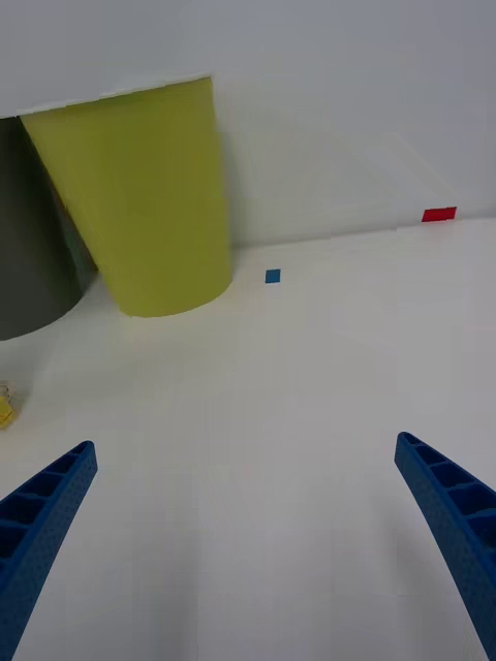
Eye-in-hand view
[request] Please report the distance between the lens and the gray bin seen at x=31, y=249. In m, please. Round it. Digits only.
[reply] 0.46
[request] The point at x=427, y=394 further away than the point at x=434, y=298? (Y/N)
[reply] N
[request] Estimate the camera's range to the light green bin seen at x=145, y=197. In m, please. Round it. Digits only.
[reply] 0.39
[request] Depth estimate for the point at x=156, y=343, please. In m, please. Round it. Digits only.
[reply] 0.43
[request] How far is the point at x=121, y=130 from me, looking through this camera in m? Round it. Digits only.
[reply] 0.35
[request] What distance separates the point at x=379, y=415 from the camera in m? Round it. Digits only.
[reply] 0.30
[request] Looking at this photo, what's the depth of the point at x=223, y=92 in m? Round it. Digits only.
[reply] 0.50
[request] Find the depth of the point at x=124, y=470. In m, please. Round it. Digits only.
[reply] 0.30
